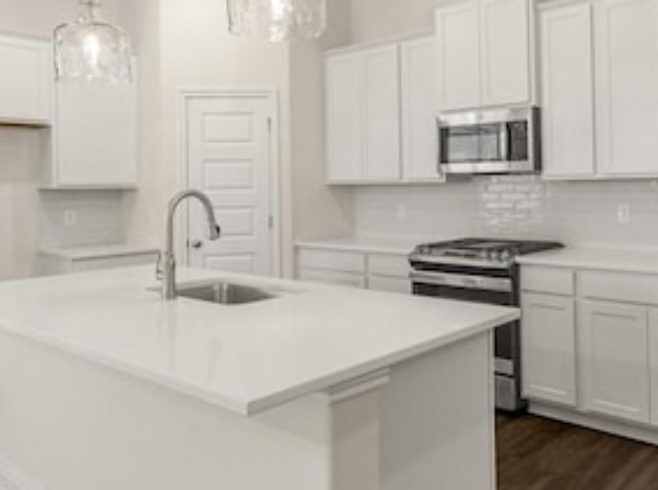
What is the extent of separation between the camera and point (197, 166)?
513cm

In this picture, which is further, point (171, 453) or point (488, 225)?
point (488, 225)

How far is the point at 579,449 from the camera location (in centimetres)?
336

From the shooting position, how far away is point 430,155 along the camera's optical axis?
182 inches

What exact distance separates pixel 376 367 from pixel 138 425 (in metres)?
1.05

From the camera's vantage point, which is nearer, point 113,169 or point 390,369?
point 390,369

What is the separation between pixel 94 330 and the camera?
2.10m

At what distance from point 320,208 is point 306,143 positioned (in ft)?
1.73

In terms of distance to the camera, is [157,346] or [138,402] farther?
[138,402]

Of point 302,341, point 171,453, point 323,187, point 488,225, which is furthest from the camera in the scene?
point 323,187

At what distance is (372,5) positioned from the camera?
5.39 meters

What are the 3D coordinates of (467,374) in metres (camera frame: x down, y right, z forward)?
(0.40, 0.44, 2.16)

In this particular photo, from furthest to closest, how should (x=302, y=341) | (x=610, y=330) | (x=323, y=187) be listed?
(x=323, y=187) → (x=610, y=330) → (x=302, y=341)

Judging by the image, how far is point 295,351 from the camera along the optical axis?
1764mm

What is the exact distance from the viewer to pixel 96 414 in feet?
8.54

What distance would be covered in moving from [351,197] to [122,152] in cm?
177

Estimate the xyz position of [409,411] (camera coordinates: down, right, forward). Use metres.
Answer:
(0.46, 0.24, 1.95)

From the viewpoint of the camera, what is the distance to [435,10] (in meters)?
4.34

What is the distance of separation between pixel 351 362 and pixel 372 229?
3.94 meters

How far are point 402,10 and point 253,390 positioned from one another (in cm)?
433

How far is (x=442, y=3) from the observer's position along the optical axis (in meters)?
4.26

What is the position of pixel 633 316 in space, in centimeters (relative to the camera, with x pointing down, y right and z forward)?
(35, 153, 331)

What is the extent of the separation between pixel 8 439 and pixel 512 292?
250 cm
